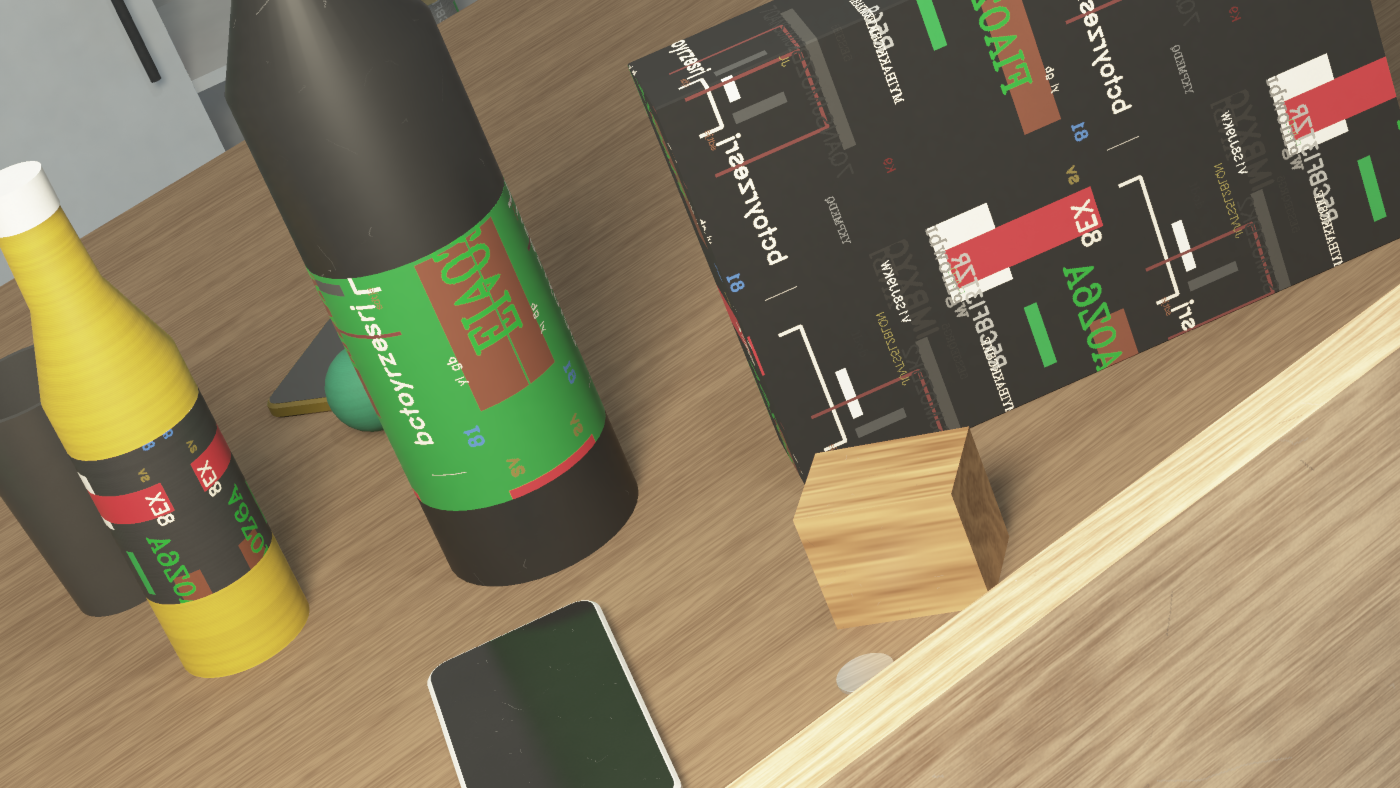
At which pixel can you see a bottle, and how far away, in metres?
(147, 447), 1.210 metres

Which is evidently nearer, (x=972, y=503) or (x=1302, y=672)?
(x=1302, y=672)

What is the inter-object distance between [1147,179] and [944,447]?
0.158 meters

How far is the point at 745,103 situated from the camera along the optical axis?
1138 mm

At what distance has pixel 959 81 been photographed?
1.154 metres

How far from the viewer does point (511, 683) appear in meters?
1.165

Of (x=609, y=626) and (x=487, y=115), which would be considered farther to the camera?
(x=487, y=115)

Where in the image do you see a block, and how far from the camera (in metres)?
(901, 528), 1.098 metres

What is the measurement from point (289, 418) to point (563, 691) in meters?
0.355

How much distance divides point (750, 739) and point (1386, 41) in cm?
50.9

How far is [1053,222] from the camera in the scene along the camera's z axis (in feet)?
3.901

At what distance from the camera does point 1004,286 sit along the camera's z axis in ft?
3.925

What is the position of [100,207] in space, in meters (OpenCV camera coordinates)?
(-0.585, -0.182, 2.901)

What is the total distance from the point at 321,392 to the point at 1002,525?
43.2 cm

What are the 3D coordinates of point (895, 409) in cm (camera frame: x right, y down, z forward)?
(8.0, 0.6, 120.9)

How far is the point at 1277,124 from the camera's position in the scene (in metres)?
1.193

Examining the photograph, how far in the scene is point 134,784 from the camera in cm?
121.6

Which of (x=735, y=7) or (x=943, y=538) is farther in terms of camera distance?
(x=735, y=7)

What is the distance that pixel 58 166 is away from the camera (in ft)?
9.426
